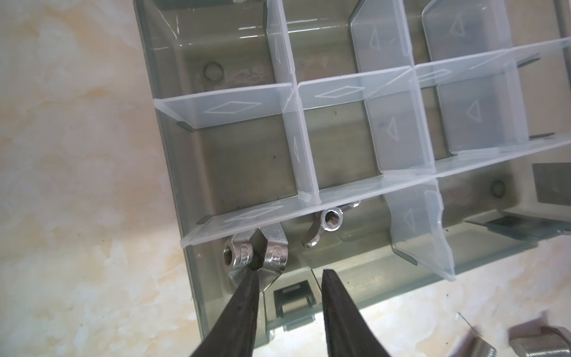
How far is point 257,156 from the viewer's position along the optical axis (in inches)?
6.18

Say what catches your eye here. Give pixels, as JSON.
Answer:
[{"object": "organiser case", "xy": [173, 148]}]

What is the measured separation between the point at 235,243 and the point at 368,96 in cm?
14.5

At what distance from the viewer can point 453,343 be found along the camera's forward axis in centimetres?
18.4

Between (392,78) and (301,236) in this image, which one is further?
(301,236)

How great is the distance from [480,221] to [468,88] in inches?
4.32

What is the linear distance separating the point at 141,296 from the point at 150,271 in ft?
0.059

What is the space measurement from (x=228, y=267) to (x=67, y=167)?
13.2 centimetres

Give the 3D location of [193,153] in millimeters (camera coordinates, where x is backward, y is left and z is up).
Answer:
(-145, 69, 12)

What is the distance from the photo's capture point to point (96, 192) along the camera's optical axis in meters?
0.143

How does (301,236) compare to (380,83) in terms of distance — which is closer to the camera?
(380,83)

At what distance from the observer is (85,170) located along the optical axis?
143 mm

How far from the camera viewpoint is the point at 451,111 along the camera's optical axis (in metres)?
0.172

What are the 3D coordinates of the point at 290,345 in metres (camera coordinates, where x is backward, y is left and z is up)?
(-0.162, -0.002, -0.133)

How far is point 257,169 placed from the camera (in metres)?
0.157

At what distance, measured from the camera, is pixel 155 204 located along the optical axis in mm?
149

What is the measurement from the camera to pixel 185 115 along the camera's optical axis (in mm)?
119
